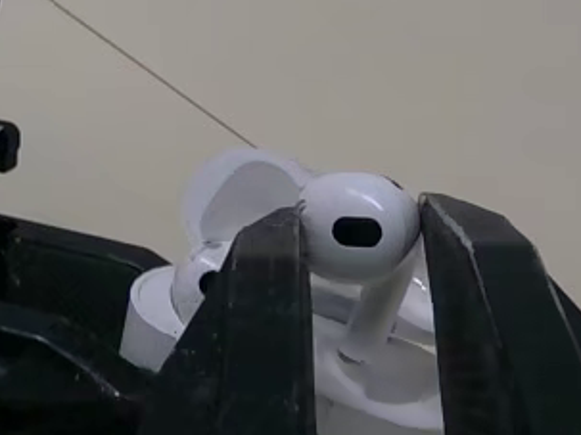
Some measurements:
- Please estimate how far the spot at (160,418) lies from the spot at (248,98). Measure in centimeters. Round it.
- around 38 centimeters
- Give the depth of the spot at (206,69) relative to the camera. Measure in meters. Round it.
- around 0.46 meters
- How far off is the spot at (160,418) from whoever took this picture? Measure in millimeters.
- around 65 millimeters
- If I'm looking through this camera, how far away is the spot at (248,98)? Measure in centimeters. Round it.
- around 44 centimeters
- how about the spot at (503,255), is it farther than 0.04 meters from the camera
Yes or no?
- yes
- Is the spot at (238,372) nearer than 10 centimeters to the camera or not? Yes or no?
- yes
